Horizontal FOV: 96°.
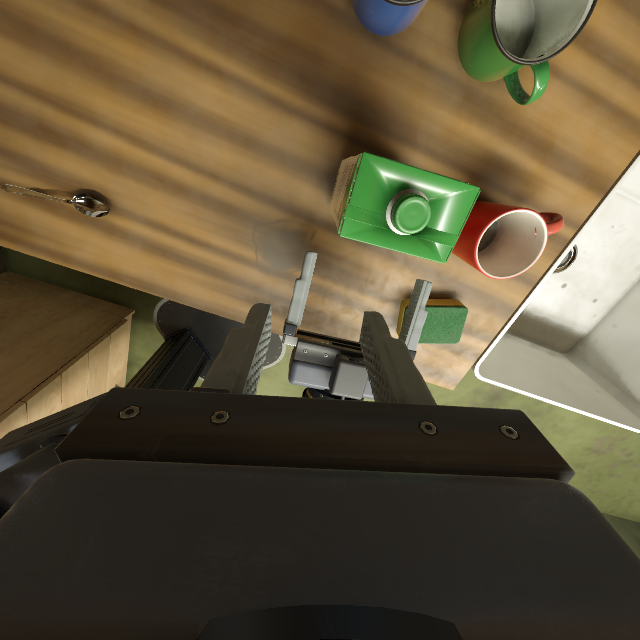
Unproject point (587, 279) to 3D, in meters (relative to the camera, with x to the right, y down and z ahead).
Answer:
(0.758, -0.115, 0.815)

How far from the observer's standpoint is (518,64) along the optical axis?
0.891ft

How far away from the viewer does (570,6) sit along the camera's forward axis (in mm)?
263

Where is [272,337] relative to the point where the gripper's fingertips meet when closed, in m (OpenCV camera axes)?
(-0.203, 0.074, 1.076)

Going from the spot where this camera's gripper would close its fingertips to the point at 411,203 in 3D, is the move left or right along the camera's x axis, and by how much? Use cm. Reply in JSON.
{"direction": "right", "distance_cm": 6.4}

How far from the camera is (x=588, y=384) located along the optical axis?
0.78 m

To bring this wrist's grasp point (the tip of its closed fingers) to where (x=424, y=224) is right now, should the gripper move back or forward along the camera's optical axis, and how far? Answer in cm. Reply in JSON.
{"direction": "forward", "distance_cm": 3.9}

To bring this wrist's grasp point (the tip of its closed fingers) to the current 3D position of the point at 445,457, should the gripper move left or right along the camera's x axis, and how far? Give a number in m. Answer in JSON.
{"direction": "right", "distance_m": 0.030}

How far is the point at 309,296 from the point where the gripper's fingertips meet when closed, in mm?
290

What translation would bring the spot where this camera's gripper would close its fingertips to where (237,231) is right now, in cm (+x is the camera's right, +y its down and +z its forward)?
(-11.4, -12.6, 24.0)

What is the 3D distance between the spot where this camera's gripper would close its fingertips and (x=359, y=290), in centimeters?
29.4

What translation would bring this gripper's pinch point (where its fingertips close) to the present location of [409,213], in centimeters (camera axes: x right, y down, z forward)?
(6.4, -7.6, 3.6)

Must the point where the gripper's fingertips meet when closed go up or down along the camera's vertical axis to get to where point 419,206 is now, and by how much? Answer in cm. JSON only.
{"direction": "up", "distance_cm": 8.0}

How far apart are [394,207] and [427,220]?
2.5cm

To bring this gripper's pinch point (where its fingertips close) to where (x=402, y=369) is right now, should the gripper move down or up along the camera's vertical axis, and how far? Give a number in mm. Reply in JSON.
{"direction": "down", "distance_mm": 18}

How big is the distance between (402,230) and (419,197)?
0.02 meters

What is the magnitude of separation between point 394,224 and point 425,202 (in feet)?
0.08

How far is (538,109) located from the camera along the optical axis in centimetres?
34.2

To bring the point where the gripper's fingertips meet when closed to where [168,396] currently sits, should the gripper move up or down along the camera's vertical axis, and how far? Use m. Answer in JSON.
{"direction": "down", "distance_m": 0.018}

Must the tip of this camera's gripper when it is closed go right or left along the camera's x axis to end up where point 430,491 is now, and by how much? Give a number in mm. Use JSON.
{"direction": "right", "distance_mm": 23}
